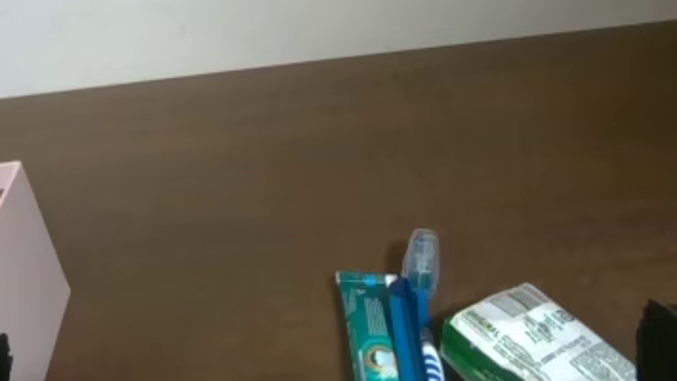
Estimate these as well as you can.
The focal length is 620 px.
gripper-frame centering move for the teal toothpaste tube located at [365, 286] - Right: 4 centimeters / down: 14 centimeters.
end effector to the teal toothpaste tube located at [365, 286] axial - 19 centimeters.
